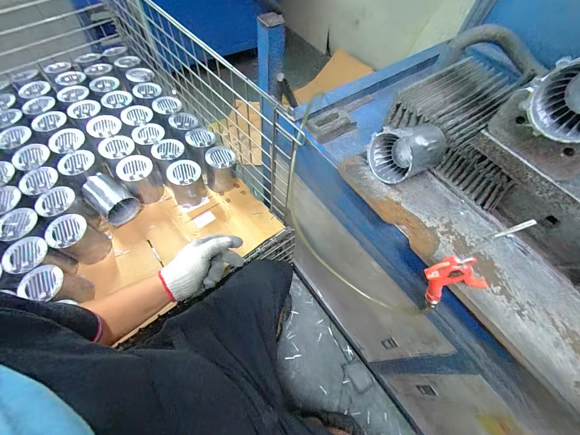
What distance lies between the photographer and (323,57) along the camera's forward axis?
1.942m

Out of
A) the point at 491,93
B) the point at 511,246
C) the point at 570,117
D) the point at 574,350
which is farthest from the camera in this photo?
the point at 491,93

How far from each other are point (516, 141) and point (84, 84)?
3.738ft

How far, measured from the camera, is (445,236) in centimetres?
46.8

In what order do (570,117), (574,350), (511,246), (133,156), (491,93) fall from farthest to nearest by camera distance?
1. (133,156)
2. (491,93)
3. (511,246)
4. (574,350)
5. (570,117)

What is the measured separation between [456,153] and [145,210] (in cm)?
78.2

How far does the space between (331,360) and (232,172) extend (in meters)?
0.823

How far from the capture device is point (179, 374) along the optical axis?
1.180ft

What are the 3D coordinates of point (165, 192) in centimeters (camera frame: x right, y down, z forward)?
(-37.0, -7.3, 81.4)

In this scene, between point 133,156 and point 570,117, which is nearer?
point 570,117

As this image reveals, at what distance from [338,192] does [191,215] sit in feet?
1.461

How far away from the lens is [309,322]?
116.0cm

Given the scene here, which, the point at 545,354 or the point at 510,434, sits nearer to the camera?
the point at 545,354

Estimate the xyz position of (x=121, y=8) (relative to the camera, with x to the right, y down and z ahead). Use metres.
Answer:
(-0.509, -0.633, 0.825)

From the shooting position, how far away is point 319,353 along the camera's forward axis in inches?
43.40

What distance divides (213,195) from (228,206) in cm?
5.7

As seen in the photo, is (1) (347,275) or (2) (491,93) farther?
(1) (347,275)

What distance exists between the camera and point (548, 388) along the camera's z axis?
364 mm

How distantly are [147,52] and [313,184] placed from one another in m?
0.718

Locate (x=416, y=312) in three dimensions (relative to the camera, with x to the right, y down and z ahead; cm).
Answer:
(26.1, 19.6, 56.2)

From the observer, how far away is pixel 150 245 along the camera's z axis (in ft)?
2.450

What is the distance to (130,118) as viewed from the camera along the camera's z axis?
812mm

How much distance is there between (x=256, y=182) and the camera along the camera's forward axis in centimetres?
85.6
